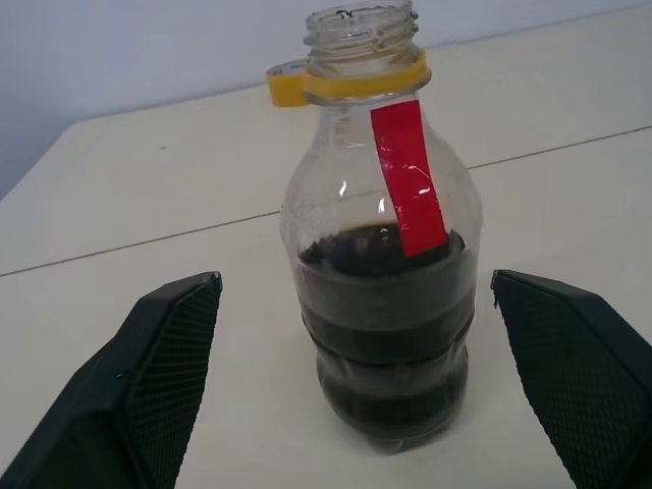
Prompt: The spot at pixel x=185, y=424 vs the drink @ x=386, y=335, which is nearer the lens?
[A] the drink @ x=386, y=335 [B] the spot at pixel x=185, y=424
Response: B

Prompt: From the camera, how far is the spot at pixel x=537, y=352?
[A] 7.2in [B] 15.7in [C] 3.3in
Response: C

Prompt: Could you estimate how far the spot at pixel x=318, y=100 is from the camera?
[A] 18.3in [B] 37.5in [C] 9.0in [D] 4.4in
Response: D

